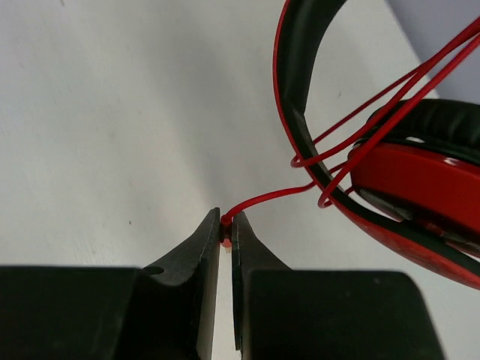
What's the spacing between the jaw tips and the headphones? Report lengths in inches. Reply in plain English.
The fingertips are 3.9 in from the headphones.
